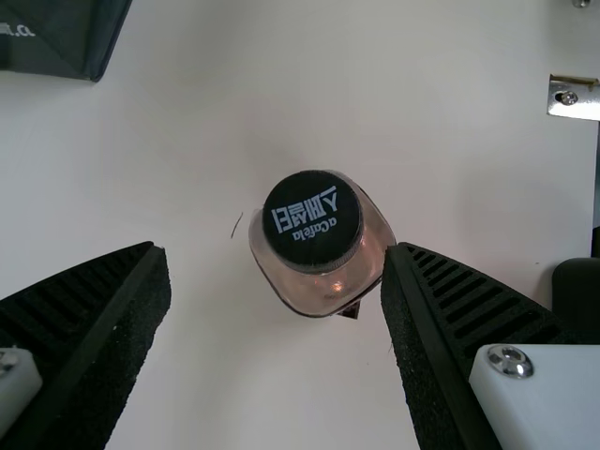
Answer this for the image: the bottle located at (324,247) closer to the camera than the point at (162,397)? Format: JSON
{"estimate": true}
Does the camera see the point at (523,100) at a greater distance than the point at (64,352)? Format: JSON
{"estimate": true}
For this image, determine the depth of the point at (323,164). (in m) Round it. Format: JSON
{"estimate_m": 0.32}
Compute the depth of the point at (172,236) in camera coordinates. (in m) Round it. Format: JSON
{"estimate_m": 0.32}
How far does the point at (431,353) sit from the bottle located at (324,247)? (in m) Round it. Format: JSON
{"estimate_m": 0.06}
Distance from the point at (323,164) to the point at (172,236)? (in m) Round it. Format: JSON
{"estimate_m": 0.15}
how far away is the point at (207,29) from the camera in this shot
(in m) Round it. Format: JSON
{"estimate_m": 0.37}
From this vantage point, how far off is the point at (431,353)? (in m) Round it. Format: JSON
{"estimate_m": 0.08}
